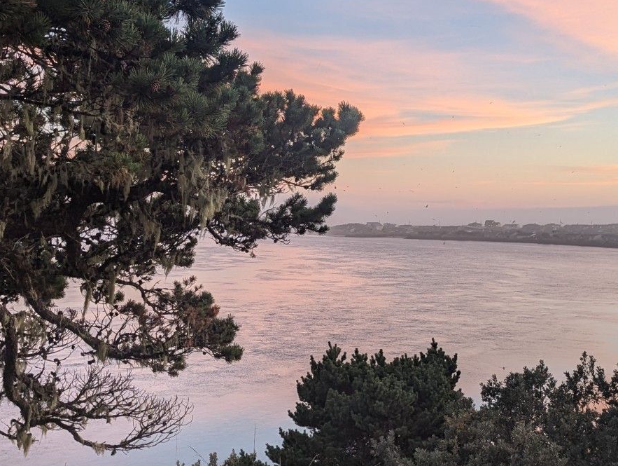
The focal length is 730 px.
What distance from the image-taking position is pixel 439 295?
41743mm

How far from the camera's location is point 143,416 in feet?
31.5

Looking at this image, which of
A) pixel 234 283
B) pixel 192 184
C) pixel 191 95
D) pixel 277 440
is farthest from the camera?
pixel 234 283

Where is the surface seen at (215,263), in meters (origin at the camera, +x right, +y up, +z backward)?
(-9.59, -2.97, -76.44)

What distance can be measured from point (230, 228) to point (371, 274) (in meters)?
48.2

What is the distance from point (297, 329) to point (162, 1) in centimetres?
2568

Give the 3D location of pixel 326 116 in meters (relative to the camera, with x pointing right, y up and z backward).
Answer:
(0.21, 1.35, -8.29)

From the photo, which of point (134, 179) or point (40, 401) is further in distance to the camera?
point (40, 401)

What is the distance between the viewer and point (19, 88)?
581cm

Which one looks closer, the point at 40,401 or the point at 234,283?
the point at 40,401

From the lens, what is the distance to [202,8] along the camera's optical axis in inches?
275

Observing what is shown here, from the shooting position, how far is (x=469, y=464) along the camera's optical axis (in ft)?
25.1

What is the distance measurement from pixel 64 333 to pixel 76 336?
42 centimetres

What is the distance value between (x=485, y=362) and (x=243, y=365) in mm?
8675

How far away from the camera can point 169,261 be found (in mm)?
8134

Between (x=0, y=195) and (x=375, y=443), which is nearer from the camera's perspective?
(x=0, y=195)

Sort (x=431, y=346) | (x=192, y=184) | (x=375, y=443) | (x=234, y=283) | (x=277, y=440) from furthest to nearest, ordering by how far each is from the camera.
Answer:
(x=234, y=283)
(x=277, y=440)
(x=431, y=346)
(x=375, y=443)
(x=192, y=184)

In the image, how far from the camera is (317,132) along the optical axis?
819 centimetres

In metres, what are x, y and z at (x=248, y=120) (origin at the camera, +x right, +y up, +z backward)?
(-0.57, 1.11, -7.04)

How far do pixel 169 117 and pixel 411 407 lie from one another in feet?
18.9

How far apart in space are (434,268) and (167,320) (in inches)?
2140

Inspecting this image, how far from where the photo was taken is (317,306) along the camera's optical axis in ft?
123

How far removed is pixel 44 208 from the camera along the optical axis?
7.00 m
